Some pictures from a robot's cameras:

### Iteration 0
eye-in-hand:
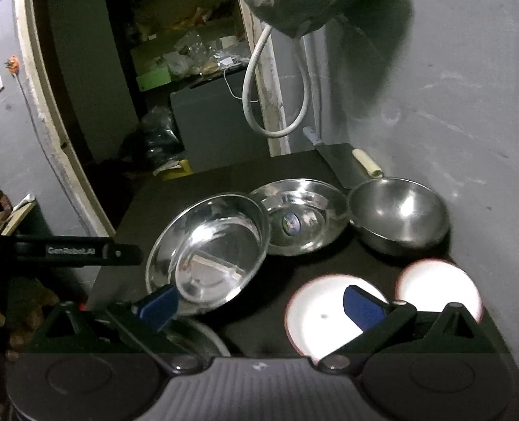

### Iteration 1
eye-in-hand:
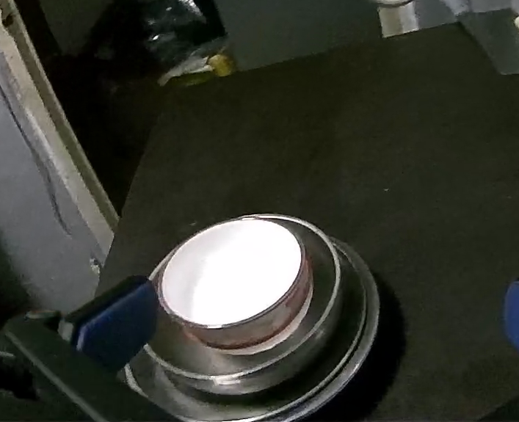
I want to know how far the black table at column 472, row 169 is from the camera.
42.5 cm
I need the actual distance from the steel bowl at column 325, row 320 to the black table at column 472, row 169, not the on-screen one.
21.5 cm
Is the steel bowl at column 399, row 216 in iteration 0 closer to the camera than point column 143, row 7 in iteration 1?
yes
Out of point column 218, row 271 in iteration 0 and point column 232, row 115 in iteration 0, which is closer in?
point column 218, row 271 in iteration 0
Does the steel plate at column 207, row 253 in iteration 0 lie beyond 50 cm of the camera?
no
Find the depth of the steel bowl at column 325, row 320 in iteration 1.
29.0 cm
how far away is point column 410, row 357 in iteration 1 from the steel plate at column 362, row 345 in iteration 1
4.0 cm
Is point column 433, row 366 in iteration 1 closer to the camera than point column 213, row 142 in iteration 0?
yes
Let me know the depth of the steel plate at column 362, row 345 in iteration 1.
29.3 cm
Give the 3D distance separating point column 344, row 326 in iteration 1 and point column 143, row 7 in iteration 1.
180.3 cm
